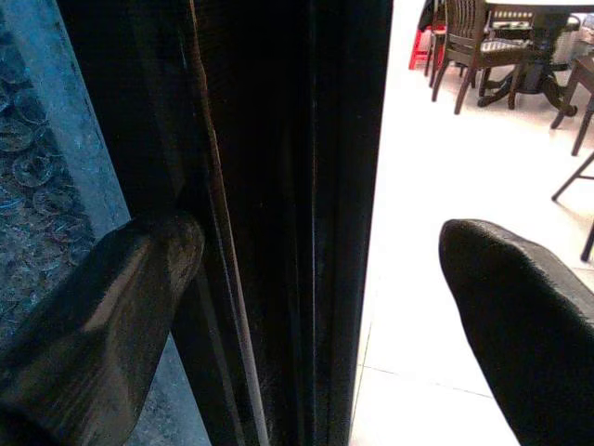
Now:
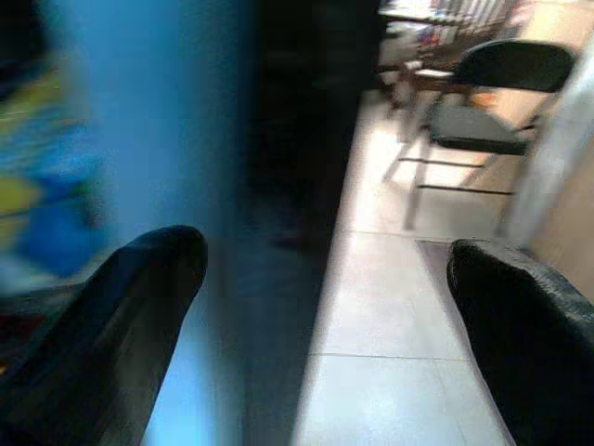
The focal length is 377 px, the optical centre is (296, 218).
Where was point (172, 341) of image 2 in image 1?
on the gripper
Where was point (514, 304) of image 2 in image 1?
on the gripper
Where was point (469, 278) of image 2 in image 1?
on the gripper
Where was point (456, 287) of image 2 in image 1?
on the gripper
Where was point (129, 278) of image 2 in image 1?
on the gripper
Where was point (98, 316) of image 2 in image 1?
on the gripper
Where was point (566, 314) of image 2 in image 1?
on the gripper
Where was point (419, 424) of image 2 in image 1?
out of view
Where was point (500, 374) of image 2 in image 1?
on the gripper
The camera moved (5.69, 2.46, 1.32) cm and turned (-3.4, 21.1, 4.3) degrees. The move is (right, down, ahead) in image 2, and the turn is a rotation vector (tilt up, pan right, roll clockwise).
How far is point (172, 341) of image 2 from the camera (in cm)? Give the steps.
In image 1: it moves with the camera, so can't triangulate
Depth by eye ≈ 8.6 cm
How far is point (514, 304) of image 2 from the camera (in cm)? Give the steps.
In image 1: it moves with the camera, so can't triangulate
Depth by eye ≈ 7.3 cm
